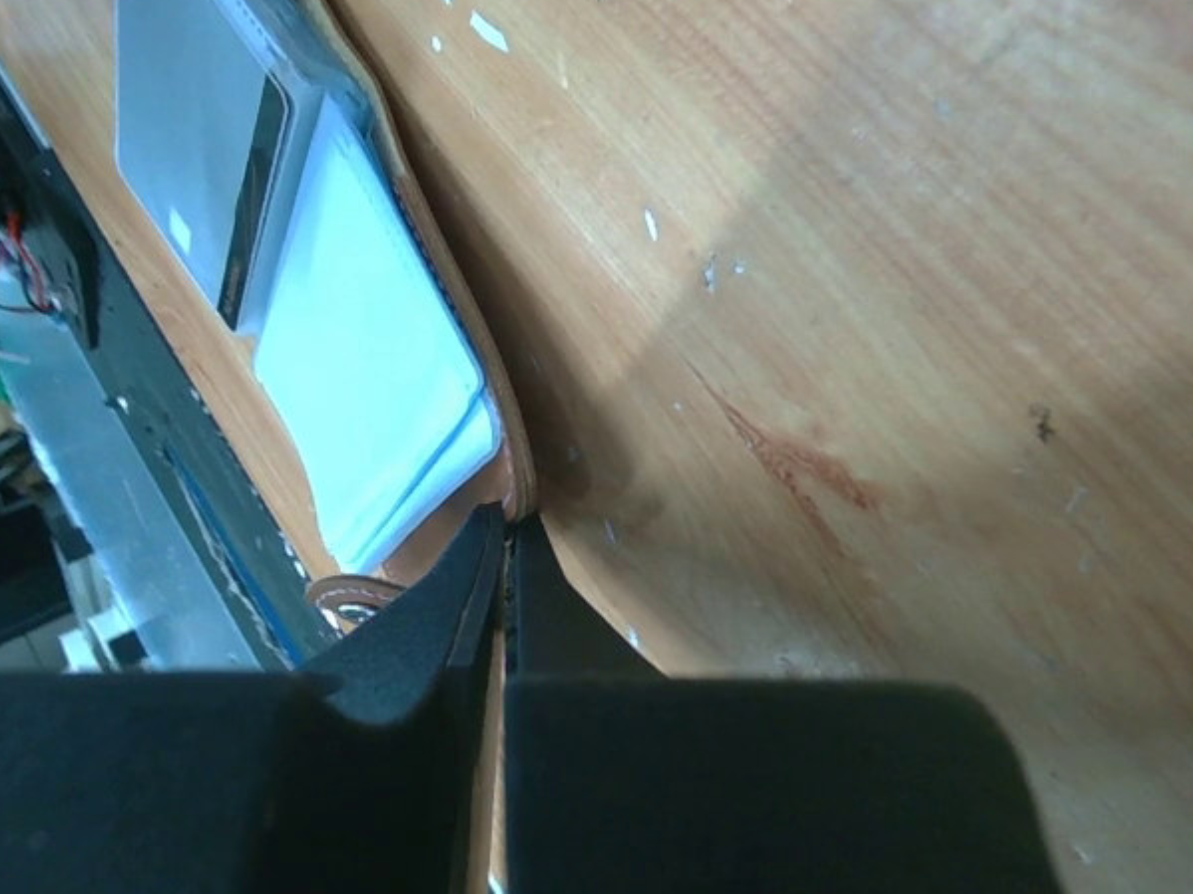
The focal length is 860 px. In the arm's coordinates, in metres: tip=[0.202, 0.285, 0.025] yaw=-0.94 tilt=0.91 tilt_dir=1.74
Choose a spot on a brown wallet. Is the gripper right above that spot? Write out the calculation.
Brown wallet: pixel (504, 484)
Spot straight below the gripper: (546, 504)
Error right in the image ≈ 0.000 m
Error up in the image ≈ 0.009 m
Image right, in the arm's axes = (cos(yaw), sin(yaw)) = (cos(-0.94), sin(-0.94)) = (0.590, -0.808)
Image up, in the arm's axes = (-sin(yaw), cos(yaw)) = (0.808, 0.590)
Move = error right × image right + error up × image up = 0.000 × (0.590, -0.808) + 0.009 × (0.808, 0.590) = (0.007, 0.005) m
New position = tip + move = (0.202, 0.285) + (0.007, 0.005) = (0.209, 0.290) m
Distance to move = √(0.007² + 0.005²) = 0.009 m
Lined up (within 0.02 m)? 0.009 < 0.02, so yes
